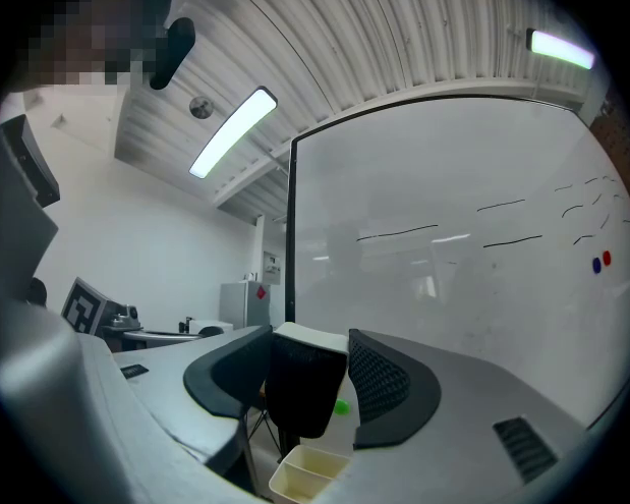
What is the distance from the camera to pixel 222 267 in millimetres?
2242

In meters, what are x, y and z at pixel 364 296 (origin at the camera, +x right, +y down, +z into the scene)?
(0.072, 0.065, 0.214)

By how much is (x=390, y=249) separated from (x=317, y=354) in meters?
0.184

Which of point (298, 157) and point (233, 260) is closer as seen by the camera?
point (298, 157)

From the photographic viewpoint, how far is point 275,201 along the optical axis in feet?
8.794

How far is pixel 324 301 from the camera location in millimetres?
238

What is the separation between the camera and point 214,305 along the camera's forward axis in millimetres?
1998

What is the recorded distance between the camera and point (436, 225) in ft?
0.633

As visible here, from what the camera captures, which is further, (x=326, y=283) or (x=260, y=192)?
(x=260, y=192)

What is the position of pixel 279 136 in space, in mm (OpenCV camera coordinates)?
(-410, -1333, 1505)

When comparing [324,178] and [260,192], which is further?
[260,192]

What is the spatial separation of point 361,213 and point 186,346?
269mm

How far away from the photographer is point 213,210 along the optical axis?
2.250 m

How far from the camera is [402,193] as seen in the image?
0.745 ft

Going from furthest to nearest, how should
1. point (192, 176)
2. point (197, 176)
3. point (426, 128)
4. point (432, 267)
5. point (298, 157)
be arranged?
point (192, 176) > point (197, 176) > point (298, 157) > point (426, 128) > point (432, 267)

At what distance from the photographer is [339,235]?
0.846ft

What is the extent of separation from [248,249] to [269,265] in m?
0.483

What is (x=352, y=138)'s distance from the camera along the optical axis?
0.309m

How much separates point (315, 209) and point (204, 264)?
237.8 centimetres

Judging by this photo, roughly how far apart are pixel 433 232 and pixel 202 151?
5.863 ft

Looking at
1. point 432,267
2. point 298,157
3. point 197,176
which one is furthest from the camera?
point 197,176

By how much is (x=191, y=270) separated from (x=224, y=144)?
1706mm

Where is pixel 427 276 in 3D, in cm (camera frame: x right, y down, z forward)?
(15.5, 3.4, 18.3)
